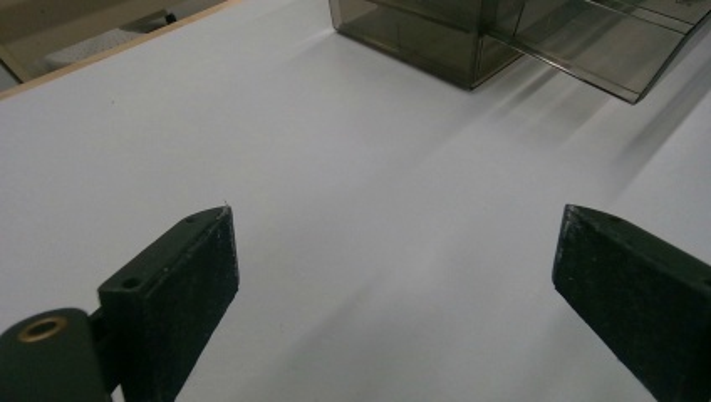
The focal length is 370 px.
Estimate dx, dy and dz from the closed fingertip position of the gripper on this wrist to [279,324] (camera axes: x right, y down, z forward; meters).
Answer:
(-0.039, 0.039, 0.025)

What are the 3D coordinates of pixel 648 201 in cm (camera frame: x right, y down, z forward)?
(12.5, 0.0, 15.4)

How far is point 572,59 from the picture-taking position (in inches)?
6.53

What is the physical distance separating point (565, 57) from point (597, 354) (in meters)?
0.129

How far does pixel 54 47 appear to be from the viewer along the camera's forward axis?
1.092 meters

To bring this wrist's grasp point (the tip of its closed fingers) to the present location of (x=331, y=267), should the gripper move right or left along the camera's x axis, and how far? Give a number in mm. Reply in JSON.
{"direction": "left", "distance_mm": 20}

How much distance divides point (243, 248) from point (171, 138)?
4.18 inches

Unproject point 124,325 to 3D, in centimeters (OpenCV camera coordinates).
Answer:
(-3.9, 2.1, 6.0)

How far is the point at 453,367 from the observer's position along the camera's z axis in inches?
4.77

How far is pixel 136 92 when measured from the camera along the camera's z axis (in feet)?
0.869

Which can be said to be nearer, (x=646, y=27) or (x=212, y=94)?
(x=646, y=27)

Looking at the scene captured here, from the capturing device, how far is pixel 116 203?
0.192 meters

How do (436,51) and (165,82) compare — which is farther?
(165,82)

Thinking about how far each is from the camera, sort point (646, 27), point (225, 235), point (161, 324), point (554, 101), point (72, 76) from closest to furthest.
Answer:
point (161, 324)
point (225, 235)
point (646, 27)
point (554, 101)
point (72, 76)

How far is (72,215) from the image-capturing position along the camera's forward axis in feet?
0.623

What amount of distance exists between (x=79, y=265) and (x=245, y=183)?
0.276ft

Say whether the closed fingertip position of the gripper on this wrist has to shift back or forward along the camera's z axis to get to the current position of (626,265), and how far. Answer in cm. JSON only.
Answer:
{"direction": "back", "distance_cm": 4.3}

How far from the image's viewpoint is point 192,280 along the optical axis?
7.3cm

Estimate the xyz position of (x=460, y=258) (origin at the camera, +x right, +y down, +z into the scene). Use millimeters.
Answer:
(42, 23, 147)

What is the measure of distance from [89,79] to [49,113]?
44mm

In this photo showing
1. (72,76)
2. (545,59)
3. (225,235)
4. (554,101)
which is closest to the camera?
(225,235)

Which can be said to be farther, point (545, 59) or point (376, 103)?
point (376, 103)

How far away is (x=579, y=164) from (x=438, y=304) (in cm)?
10.0

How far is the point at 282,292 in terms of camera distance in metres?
0.147

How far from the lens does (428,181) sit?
0.176m

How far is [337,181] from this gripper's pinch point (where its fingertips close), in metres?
0.074

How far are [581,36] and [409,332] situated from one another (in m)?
0.147
